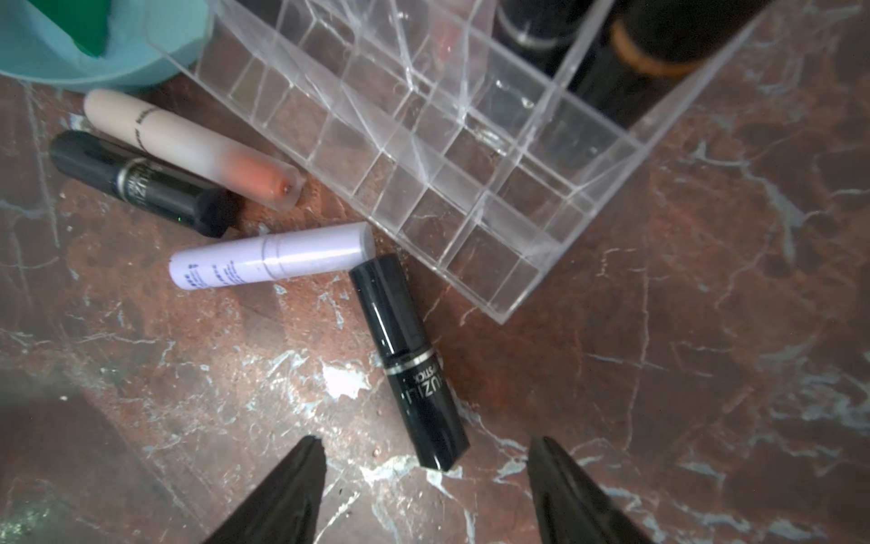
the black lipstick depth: 10.9 centimeters
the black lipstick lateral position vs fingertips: 0.8 centimeters to the left
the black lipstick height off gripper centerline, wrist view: 1.7 centimeters up
